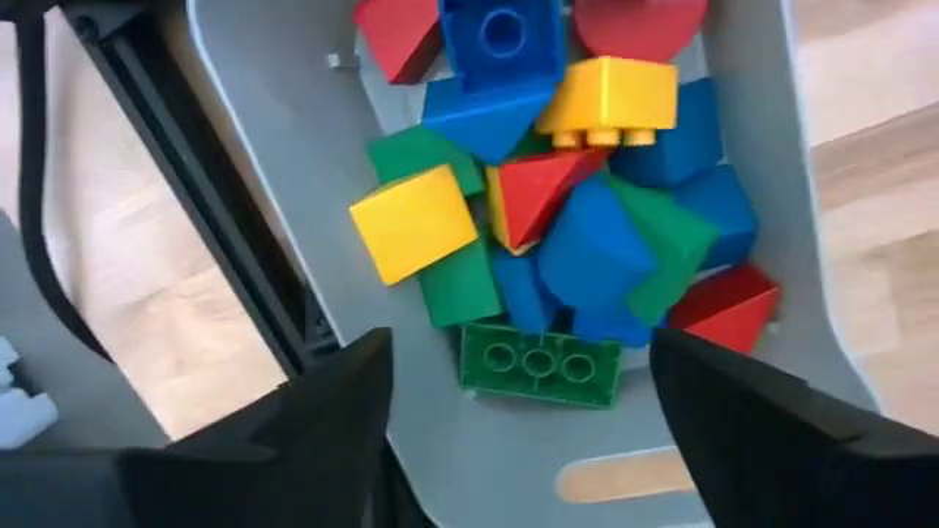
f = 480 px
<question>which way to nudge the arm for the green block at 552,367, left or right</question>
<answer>right</answer>
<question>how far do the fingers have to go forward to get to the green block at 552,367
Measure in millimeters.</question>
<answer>66 mm</answer>
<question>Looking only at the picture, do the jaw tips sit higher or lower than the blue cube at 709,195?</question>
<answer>lower</answer>
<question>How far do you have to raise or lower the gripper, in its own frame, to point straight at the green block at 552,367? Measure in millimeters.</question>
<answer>45 mm down</answer>
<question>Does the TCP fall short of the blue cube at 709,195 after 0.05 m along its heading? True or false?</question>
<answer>true</answer>
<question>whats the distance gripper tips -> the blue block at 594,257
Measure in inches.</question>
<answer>2.1 in</answer>
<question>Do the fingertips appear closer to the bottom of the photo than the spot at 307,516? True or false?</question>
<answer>false</answer>
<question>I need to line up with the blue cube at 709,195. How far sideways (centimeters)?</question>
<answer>7.5 cm to the right</answer>
